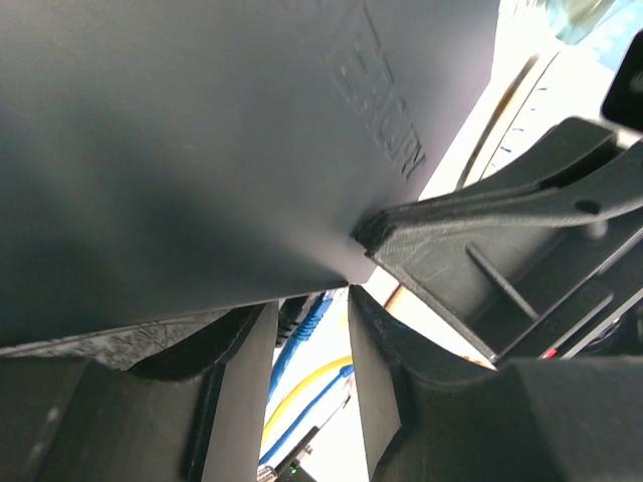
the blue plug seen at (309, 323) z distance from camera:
0.162 m.
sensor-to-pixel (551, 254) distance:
0.152 m.
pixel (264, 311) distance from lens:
0.120 m.
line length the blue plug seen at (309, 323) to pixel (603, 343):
0.166 m.
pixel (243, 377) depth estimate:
0.091 m.
